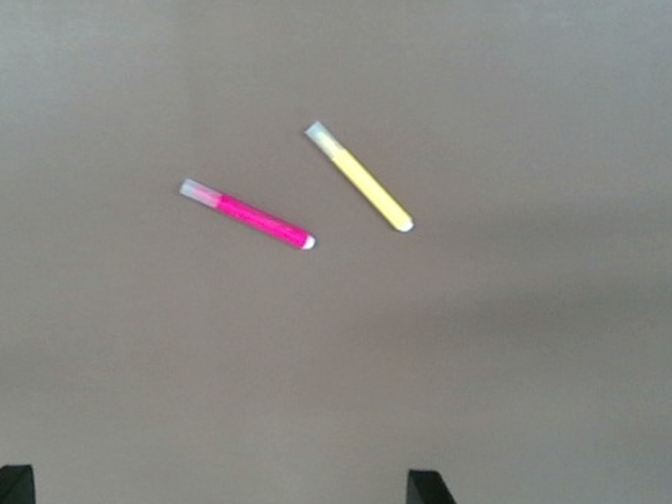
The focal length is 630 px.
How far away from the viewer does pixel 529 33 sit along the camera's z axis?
1.887 ft

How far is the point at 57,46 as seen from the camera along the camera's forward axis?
53.5cm

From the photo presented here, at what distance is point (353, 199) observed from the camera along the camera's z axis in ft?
1.960

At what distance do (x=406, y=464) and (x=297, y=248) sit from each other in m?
0.262

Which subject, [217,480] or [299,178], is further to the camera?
[217,480]

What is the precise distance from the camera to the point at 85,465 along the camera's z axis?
64.1cm

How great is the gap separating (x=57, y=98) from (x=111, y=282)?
0.179m

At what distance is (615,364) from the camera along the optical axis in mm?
667

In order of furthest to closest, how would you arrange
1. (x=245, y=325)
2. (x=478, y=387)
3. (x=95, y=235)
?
1. (x=478, y=387)
2. (x=245, y=325)
3. (x=95, y=235)

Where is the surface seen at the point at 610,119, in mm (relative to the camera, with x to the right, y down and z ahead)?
(248, -120, 601)

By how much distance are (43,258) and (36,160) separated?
0.309ft

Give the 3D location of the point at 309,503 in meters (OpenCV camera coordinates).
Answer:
(-0.030, 0.270, 0.676)

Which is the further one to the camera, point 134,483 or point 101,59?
point 134,483

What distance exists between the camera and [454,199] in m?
0.607

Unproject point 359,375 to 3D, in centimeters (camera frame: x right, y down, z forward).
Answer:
(2.3, 12.5, 64.3)

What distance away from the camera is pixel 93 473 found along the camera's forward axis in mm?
644

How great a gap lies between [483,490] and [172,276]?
401mm

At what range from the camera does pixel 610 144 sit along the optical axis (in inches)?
23.91

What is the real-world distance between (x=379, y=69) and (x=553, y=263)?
252mm

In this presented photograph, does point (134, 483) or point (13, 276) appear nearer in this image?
point (13, 276)

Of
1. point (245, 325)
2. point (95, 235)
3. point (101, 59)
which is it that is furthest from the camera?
point (245, 325)

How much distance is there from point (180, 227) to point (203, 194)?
0.039 metres

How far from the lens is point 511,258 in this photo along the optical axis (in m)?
0.627
